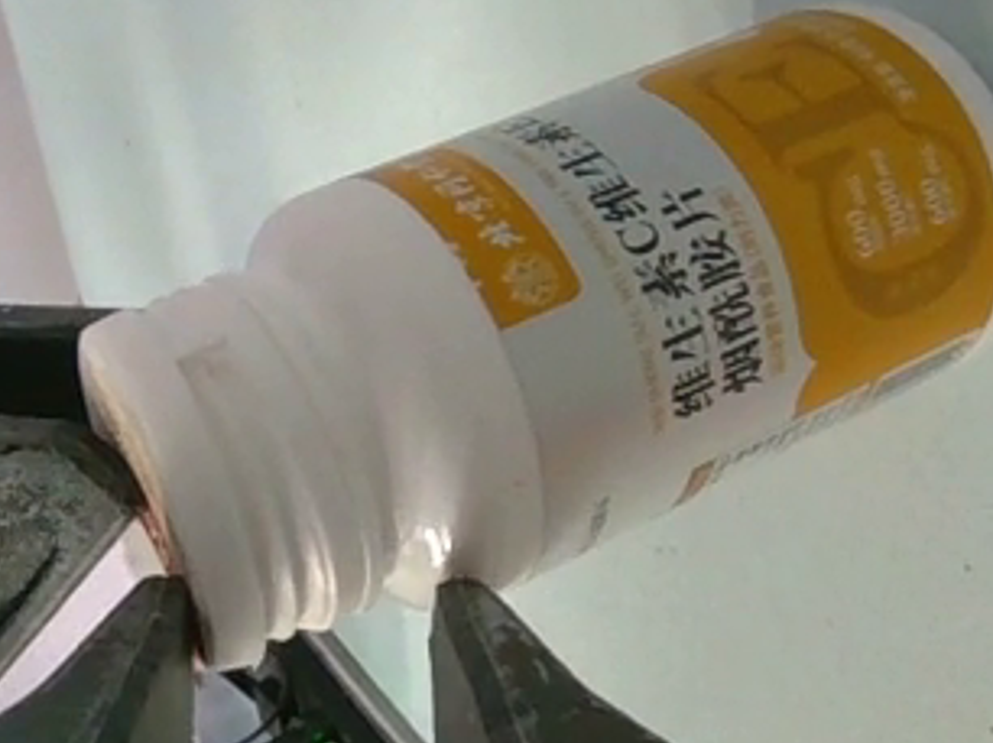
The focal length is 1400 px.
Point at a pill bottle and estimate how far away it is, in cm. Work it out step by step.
Location: (582, 303)
Endpoints: (497, 125), (643, 518)
Apparent span = √((643 - 497)² + (518 - 125)²) = 419 px
Actual span ≈ 4.5 cm
Depth = focal length × actual span / apparent span = 1400 × 4.5 / 419 = 15.0 cm
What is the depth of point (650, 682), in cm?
29.7
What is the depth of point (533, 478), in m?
0.142
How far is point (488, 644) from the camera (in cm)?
11.7
